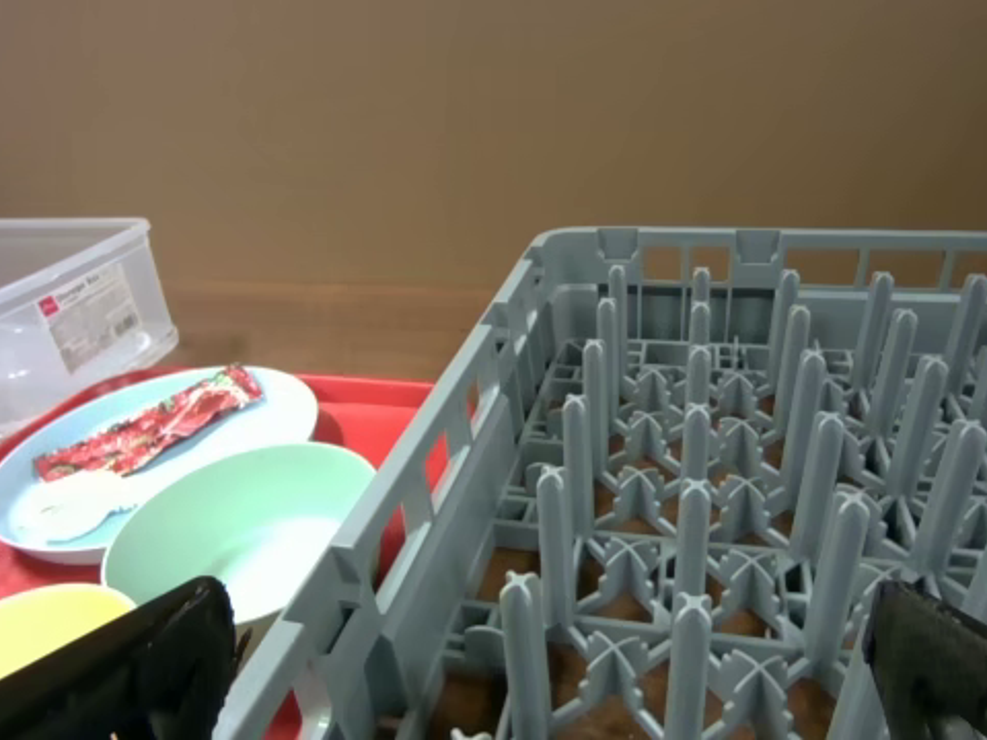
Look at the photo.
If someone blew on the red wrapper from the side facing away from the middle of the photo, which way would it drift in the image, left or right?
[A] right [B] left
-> [A]
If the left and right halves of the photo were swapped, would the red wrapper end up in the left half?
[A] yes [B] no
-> [B]
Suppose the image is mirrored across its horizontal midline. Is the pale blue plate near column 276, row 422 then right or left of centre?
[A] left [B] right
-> [A]
